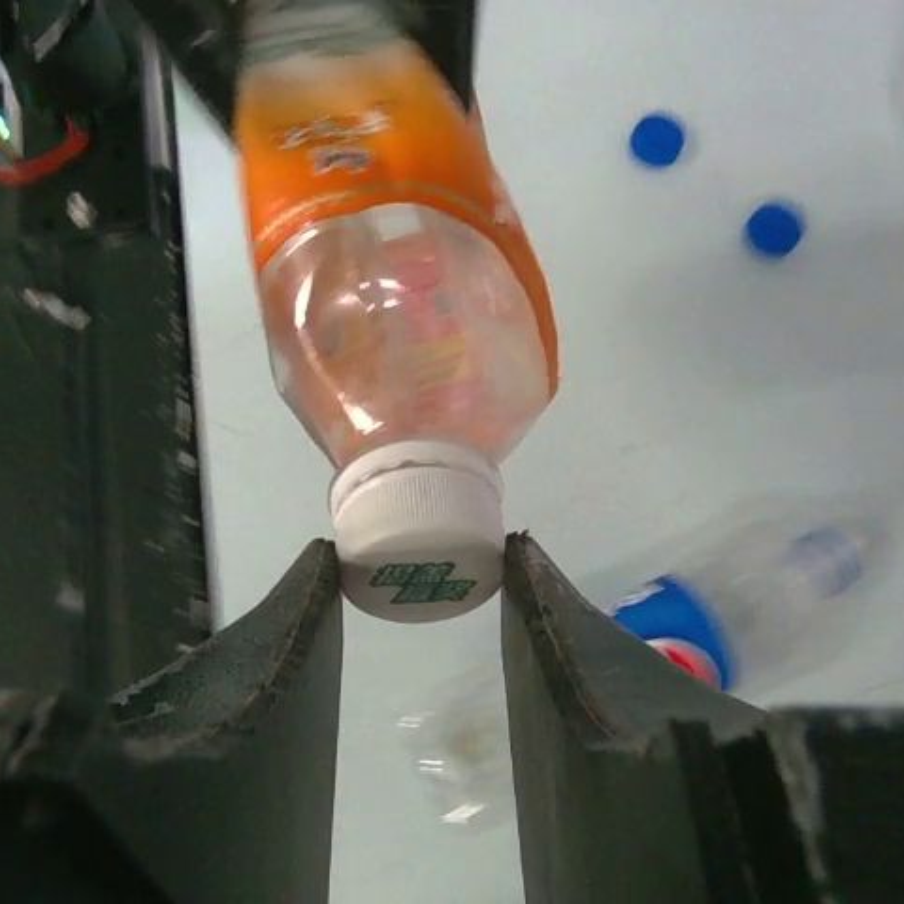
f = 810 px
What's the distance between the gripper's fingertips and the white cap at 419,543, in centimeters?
2.1 centimeters.

